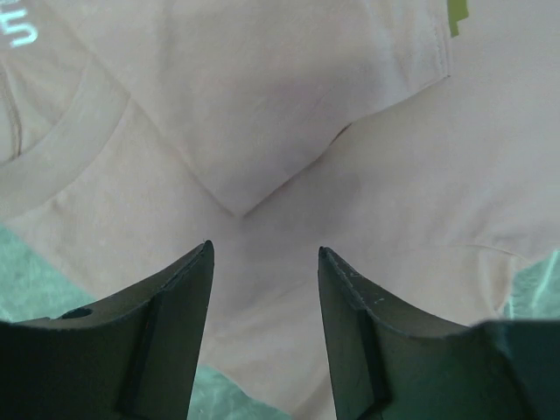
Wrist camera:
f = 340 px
Find the distance between the point at column 178, row 303 and the camera. No need to be exact. -> 4 inches from the camera.
Find the distance between the point at column 454, row 290 and the camera. No need to be exact. -> 9 inches from the camera.
Find the distance between the point at column 535, row 115 and the camera. No need to be exact. -> 8 inches from the camera.
Find the distance between the point at column 446, row 21 and the camera. No need to be exact. -> 7 inches from the camera.
Find the distance between the point at column 59, row 172 and the camera. No need to be exact. -> 6 inches from the camera.
Find the distance between the point at column 514, row 124 and the camera. No need to be exact. -> 8 inches from the camera.
Is the point at column 377, row 380 more distant from the camera than 1 inch? -> yes
What is the Euclidean distance between the point at column 377, row 380 and the point at column 446, row 21? No need to be exact. -> Just about 7 inches.
